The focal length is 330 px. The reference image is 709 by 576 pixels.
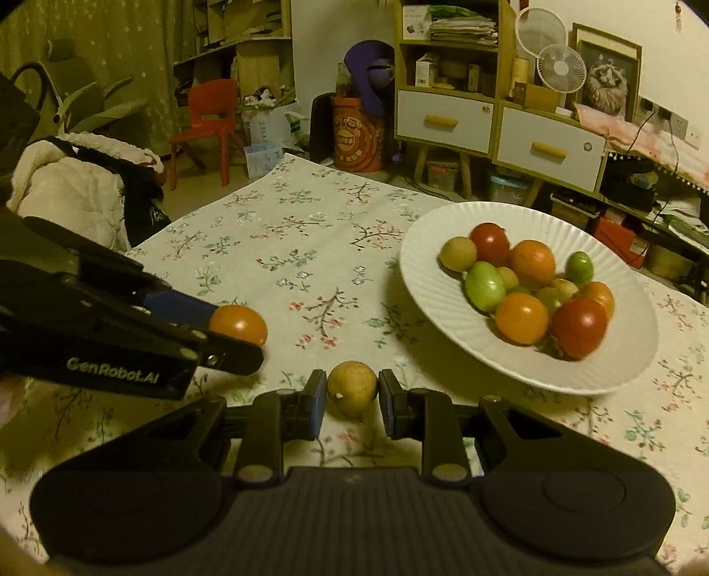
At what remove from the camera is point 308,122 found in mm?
1501

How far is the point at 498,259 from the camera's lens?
0.228m

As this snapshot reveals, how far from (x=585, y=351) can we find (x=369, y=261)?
0.187 meters

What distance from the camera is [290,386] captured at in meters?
0.193

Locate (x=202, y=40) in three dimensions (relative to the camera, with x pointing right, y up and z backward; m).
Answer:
(-1.093, 1.909, -1.655)

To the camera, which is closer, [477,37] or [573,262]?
[573,262]

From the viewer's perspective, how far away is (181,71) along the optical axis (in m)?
1.634

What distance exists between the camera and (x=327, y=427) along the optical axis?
17.2 centimetres

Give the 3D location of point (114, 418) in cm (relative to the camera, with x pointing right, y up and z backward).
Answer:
(-15.7, -7.7, -16.5)

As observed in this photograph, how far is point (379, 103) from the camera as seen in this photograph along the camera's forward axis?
3.838 feet

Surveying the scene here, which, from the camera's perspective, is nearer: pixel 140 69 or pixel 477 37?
pixel 477 37

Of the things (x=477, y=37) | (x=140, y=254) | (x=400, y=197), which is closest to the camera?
(x=140, y=254)

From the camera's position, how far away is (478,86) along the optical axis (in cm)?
96.0

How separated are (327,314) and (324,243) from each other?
9.4 cm

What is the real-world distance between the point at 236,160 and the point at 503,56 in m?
1.325

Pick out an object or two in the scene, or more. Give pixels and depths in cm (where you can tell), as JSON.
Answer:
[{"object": "small yellow-brown round fruit", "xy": [352, 388], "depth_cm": 13.2}, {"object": "white plate", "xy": [629, 355], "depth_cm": 15.5}, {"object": "white fleece jacket", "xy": [71, 191]}, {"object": "orange tomato", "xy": [238, 324], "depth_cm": 17.0}]

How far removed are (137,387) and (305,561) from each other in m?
0.088

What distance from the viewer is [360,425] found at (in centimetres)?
17.3
